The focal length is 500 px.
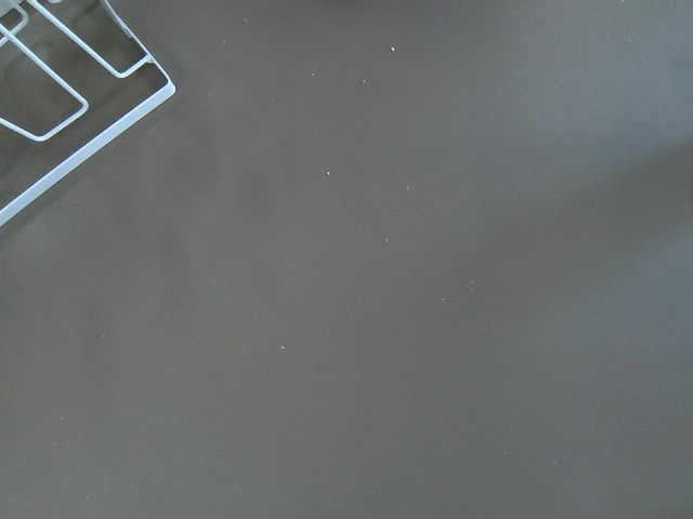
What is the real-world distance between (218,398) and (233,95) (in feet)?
0.72

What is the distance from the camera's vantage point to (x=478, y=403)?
0.36 meters

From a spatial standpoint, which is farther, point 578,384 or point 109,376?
point 578,384

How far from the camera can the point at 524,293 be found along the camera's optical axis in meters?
0.37

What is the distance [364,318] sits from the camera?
36.4 centimetres

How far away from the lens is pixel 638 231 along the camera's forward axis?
385 mm

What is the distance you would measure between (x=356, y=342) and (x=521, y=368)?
0.12 meters

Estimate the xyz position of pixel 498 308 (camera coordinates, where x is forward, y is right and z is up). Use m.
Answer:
(0.372, 0.112, -0.034)

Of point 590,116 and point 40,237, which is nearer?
point 40,237

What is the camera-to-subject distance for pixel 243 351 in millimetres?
356

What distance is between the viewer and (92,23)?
37.1cm

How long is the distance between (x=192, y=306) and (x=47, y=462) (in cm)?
14.1

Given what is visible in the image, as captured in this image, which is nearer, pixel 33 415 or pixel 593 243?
pixel 33 415

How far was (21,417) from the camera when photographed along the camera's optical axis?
1.118ft

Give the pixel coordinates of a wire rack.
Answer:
[83,156]

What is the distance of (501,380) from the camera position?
0.37 m

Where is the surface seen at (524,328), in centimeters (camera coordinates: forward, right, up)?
(37.2, 13.1, -4.9)

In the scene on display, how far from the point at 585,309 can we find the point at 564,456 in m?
0.11
